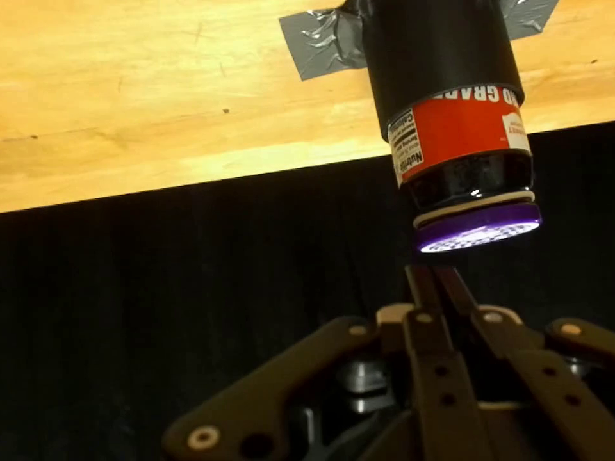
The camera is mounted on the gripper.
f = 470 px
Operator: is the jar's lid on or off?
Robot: on the jar
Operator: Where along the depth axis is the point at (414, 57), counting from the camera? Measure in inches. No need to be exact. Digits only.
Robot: 9
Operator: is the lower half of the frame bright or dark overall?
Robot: dark
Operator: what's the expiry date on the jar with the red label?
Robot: Can't tell, no expiry date is visible in the photo.
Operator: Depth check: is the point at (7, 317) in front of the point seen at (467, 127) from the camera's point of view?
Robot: Nope.
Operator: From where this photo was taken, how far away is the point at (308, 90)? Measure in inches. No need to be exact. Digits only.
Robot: 14
